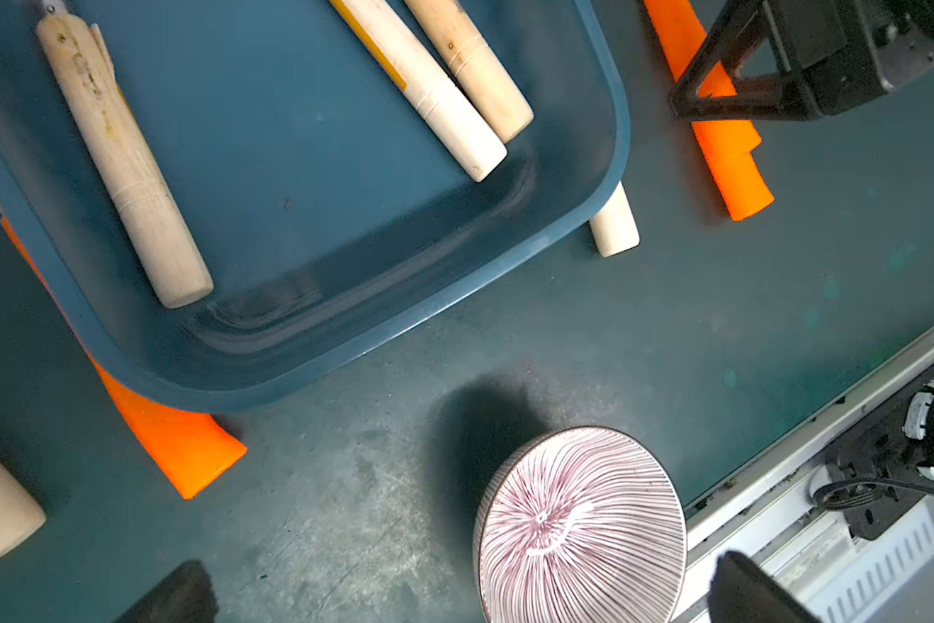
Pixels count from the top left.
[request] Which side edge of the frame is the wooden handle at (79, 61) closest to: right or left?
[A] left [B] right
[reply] A
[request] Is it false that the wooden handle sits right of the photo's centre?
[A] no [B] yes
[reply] B
